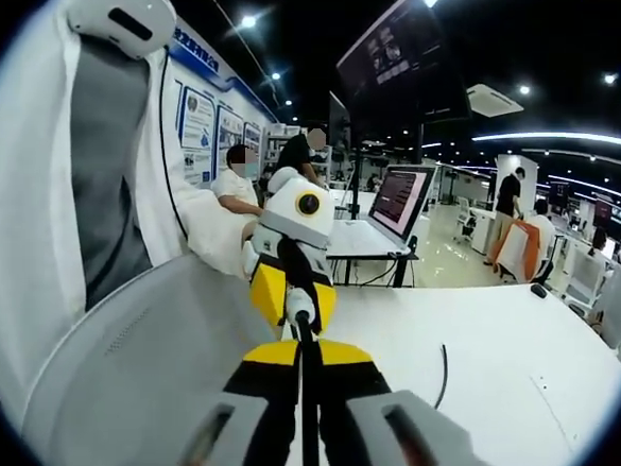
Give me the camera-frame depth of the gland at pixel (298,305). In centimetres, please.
14.7

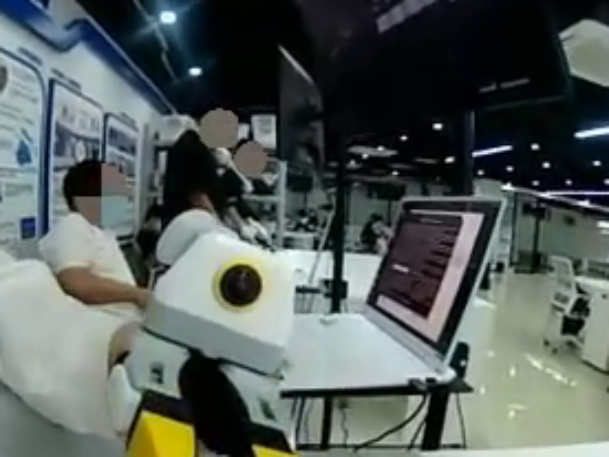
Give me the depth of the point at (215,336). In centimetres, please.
23.2

